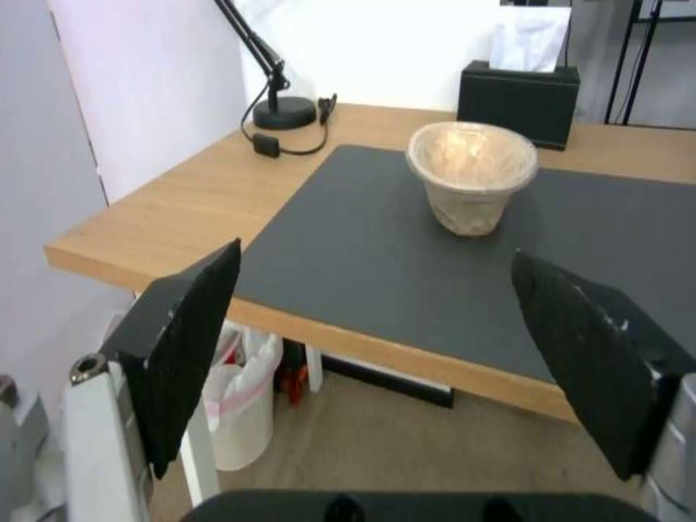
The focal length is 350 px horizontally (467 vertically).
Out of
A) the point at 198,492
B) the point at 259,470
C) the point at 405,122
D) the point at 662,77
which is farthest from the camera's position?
the point at 662,77

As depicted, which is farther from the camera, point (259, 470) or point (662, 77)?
point (662, 77)

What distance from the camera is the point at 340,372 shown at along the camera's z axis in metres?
1.32

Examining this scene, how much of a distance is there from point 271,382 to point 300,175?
0.63 meters

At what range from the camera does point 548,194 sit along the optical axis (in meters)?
0.50

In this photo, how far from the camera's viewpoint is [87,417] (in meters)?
0.07

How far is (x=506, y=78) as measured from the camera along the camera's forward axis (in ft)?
2.10

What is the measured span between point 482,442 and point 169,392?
1.21 meters

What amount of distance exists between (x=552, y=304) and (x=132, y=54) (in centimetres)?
104.5

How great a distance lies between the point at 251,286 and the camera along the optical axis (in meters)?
0.39

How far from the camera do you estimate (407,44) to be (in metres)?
0.84

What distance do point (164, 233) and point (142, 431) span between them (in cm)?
45.2

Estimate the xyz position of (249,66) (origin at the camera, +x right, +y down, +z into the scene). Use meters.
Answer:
(-0.283, -0.428, 1.013)

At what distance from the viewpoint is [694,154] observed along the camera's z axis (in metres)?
0.61

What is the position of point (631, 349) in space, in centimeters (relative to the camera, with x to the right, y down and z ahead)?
(6.7, 1.5, 8.2)

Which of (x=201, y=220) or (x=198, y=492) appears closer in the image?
(x=201, y=220)

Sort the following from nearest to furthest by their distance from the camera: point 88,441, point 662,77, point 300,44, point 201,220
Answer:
point 88,441
point 201,220
point 300,44
point 662,77

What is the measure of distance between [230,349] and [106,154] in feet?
1.63

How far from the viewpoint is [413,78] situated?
0.86m

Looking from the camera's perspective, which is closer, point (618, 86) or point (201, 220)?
point (201, 220)

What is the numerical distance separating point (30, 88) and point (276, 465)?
93.9cm

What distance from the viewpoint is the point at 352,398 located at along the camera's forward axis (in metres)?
1.25

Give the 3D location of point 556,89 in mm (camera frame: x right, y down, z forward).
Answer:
(366, -229, 610)
